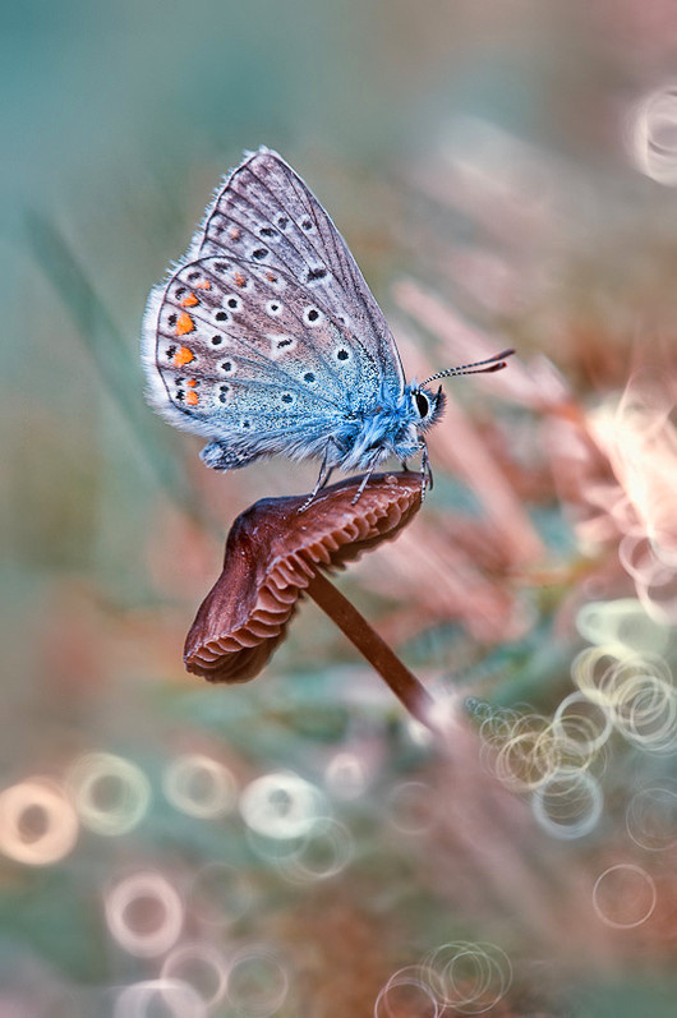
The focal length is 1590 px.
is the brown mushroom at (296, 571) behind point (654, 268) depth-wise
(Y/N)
N
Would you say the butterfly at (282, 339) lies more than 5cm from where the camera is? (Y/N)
Y
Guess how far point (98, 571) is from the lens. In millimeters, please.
about 121mm
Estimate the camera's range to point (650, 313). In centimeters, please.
about 13.0cm
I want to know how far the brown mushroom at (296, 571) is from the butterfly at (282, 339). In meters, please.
about 0.016m
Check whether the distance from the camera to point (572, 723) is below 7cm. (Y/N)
N
